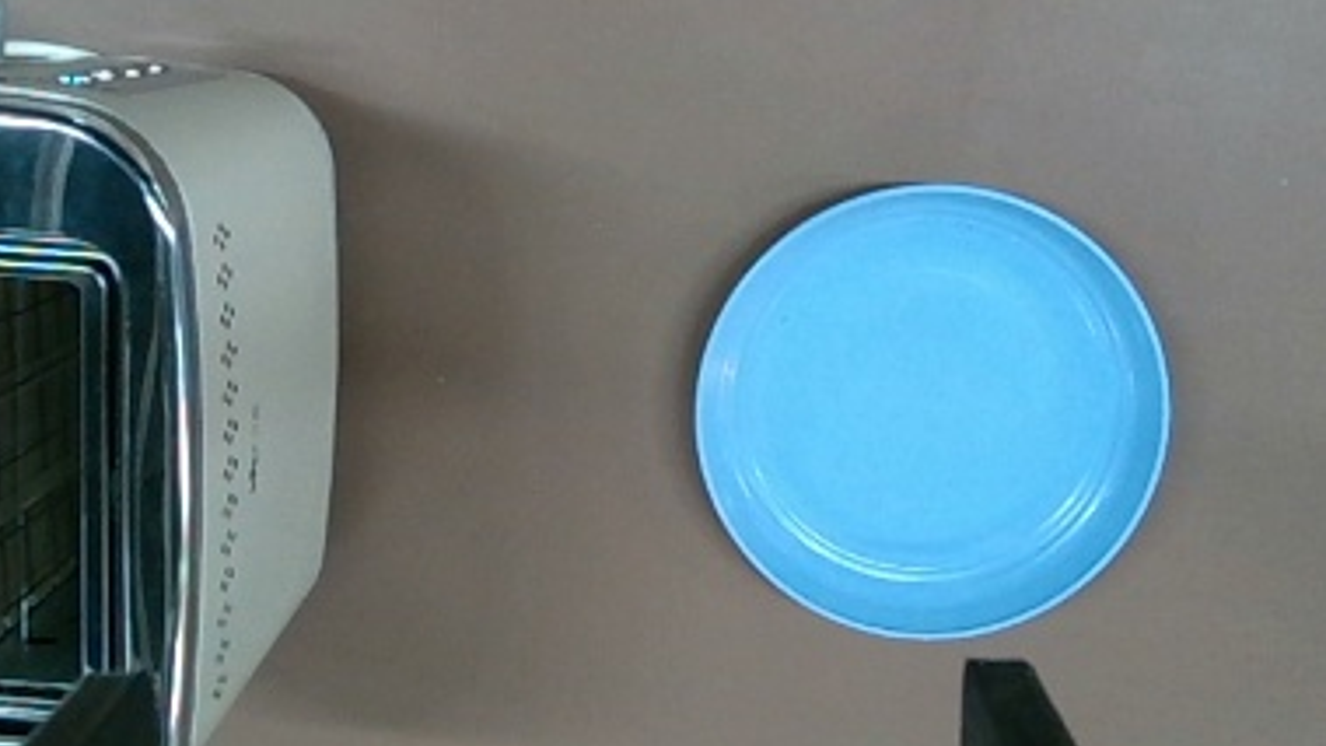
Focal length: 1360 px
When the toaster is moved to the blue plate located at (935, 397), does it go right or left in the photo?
Right

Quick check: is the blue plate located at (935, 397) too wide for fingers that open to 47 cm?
No

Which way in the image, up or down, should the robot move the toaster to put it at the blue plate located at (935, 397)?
Down

